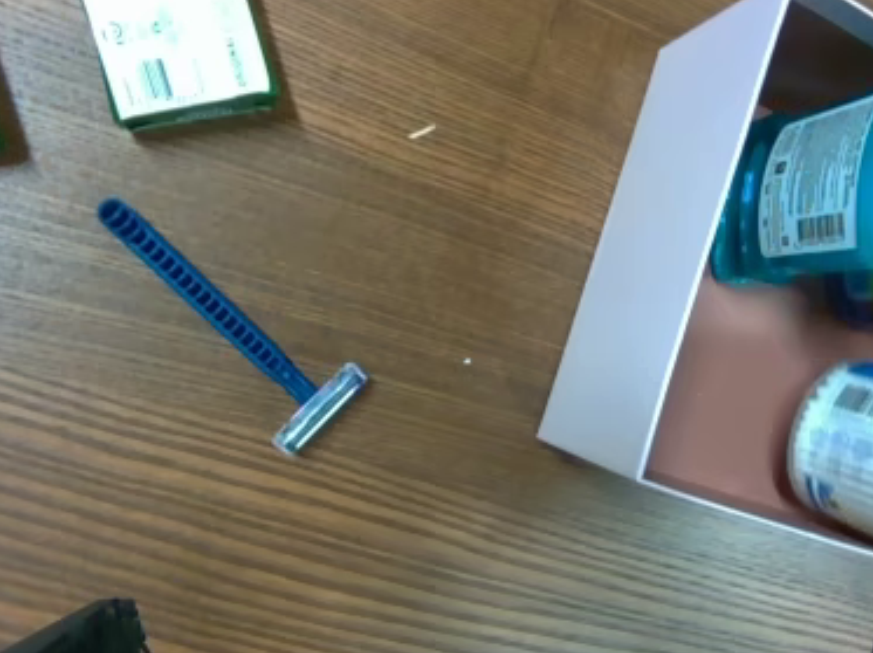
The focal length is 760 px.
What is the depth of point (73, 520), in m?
0.284
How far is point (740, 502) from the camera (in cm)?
38.0
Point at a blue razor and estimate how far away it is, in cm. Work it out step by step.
Location: (319, 401)
Edge pixels: (109, 200), (330, 420)
Span in the image = √((330 − 109)² + (420 − 200)²) = 312 px
Actual span ≈ 11.4 cm
Depth = focal length × actual span ÷ span in the image = 760 × 11.4 ÷ 312 = 27.8 cm
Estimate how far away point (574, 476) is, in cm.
35.1
